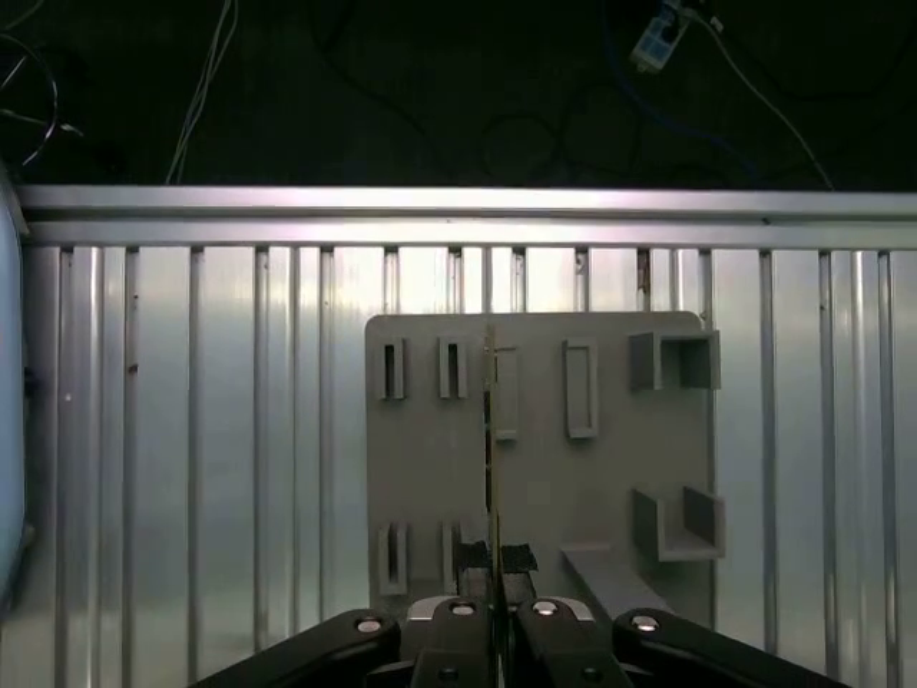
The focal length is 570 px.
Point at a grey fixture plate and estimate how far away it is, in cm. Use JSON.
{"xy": [588, 433], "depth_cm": 33.5}
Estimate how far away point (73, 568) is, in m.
0.340
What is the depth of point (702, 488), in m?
0.349
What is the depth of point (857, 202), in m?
0.362
